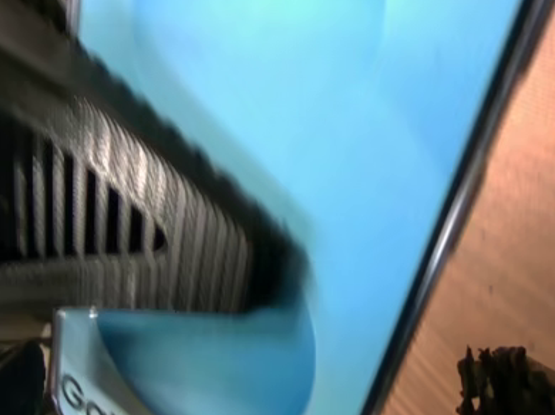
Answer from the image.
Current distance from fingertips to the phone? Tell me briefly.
6.5 cm, roughly.
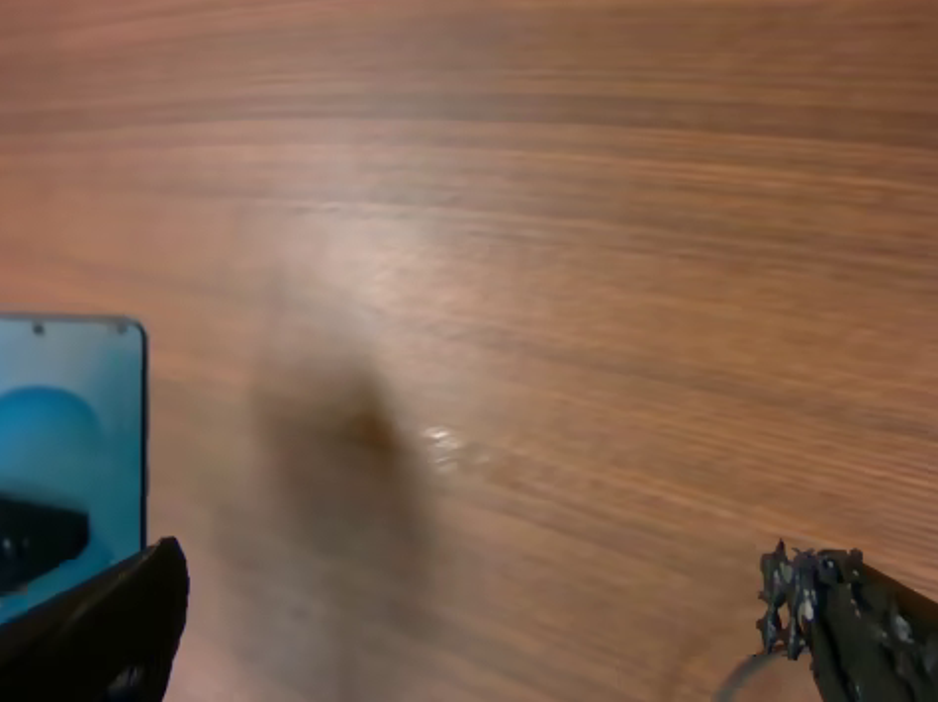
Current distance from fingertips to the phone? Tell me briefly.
20.1 cm, roughly.
